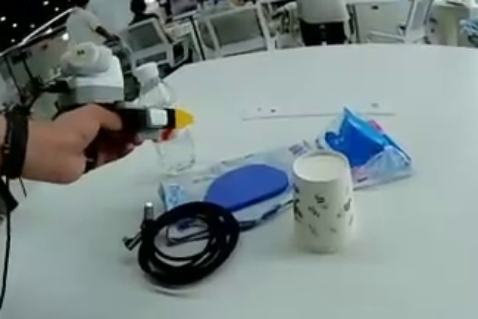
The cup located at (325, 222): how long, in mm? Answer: 95 mm
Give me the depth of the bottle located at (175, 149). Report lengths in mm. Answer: 455 mm
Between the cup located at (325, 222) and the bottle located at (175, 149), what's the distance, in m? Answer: 0.268 m
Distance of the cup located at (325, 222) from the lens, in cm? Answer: 27.6 cm
